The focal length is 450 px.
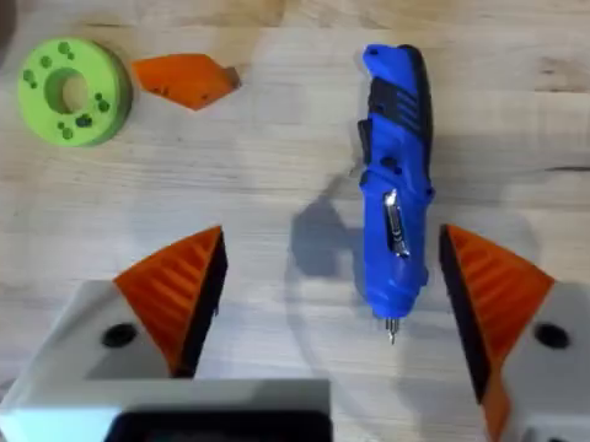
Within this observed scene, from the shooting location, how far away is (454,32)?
34.3 centimetres

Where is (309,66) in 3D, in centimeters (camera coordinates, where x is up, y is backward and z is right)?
(12.6, -36.4, 1.2)

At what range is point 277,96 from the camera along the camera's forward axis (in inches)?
14.56

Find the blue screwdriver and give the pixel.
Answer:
[393, 184]

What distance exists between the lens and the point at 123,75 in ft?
1.253

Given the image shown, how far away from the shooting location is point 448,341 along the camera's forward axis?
0.363 m

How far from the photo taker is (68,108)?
0.397 meters

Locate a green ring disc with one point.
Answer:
(70, 90)

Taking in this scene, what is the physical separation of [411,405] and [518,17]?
1.062ft

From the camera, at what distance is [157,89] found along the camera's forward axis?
0.996ft

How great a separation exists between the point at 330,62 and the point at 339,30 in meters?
0.026

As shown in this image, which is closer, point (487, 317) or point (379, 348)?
point (487, 317)

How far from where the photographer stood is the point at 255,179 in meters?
0.379

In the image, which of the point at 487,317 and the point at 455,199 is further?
the point at 455,199

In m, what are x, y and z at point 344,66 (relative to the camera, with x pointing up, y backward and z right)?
(0.125, -0.359, 0.040)

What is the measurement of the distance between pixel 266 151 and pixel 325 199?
0.063 metres

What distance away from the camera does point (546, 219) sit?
343 mm

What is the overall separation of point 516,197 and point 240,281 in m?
0.237

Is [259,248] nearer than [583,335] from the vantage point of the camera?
No
